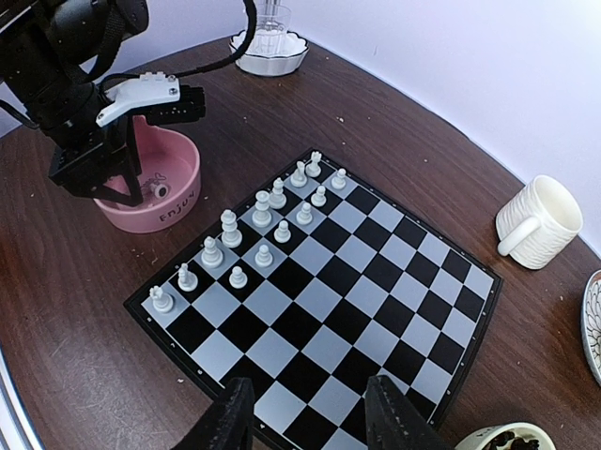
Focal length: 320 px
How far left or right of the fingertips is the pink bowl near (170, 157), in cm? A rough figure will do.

left 17

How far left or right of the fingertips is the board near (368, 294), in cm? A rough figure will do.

right 6

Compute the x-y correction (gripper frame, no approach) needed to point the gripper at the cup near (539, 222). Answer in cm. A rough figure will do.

right 26, down 3

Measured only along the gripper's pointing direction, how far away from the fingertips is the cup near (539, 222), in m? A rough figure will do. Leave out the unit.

0.21

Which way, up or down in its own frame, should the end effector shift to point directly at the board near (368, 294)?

down

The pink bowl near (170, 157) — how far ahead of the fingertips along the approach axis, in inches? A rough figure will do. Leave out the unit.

12

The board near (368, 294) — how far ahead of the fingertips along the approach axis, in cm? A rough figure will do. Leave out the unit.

17

